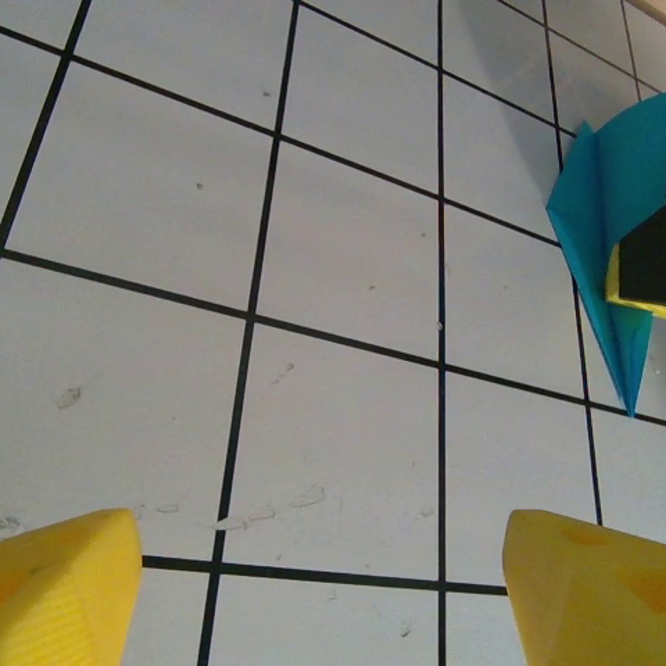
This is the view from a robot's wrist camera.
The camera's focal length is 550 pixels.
(1) Looking down from my wrist, is the paper seen at (609, 188) off to my left? Write 1 for yes and 0 for no.
Solution: 0
(2) Checking: how far is the paper seen at (609, 188) from my camera right now?
Solution: 14.4 inches
